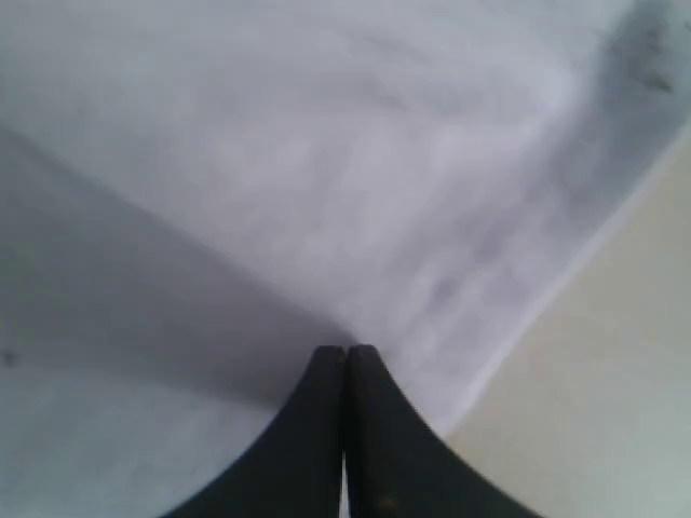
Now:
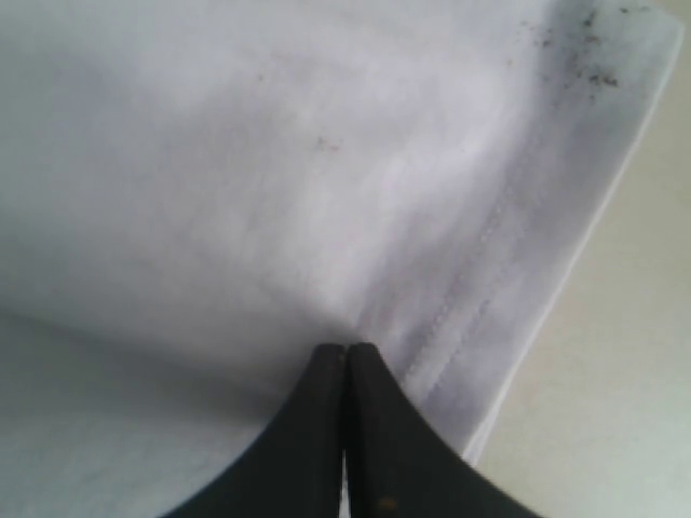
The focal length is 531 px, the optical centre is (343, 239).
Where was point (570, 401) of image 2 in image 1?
[577, 388]
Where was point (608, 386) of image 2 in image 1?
[615, 377]
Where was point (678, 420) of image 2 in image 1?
[686, 416]
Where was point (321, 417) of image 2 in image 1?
on the gripper
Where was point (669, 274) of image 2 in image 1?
[677, 278]
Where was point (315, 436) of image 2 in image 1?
on the gripper
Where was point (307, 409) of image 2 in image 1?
on the gripper
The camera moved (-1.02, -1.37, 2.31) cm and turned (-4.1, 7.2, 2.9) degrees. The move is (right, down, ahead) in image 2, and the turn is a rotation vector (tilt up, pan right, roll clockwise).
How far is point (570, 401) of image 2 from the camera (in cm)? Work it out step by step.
Match in image 1: (577, 388)
Lens distortion: small
Corrected for the turn = (577, 388) rotated by (4.1, -7.2, -2.9) degrees = (504, 332)
Shift in y = 332 - 401 = -69 px
Pixels from centre = 332 - 239 = 93 px
Depth = (focal length * move down - pixels from centre * move ahead) / shift = (531 * (-1.37) - 93 * 2.31) / (-69) = (-727.47 - 214.83) / (-69) = -942.3 / (-69) = 13.7 cm
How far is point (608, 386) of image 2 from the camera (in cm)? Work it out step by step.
Match in image 1: (615, 377)
Lens distortion: small
Corrected for the turn = (615, 377) rotated by (4.1, -7.2, -2.9) degrees = (537, 320)
Shift in x = 537 - 608 = -71 px
Pixels from centre = 537 - 343 = 194 px
Depth = (focal length * move right - pixels from centre * move ahead) / shift = (531 * (-1.02) - 194 * 2.31) / (-71) = (-541.62 - 448.14) / (-71) = -989.76 / (-71) = 13.9 cm
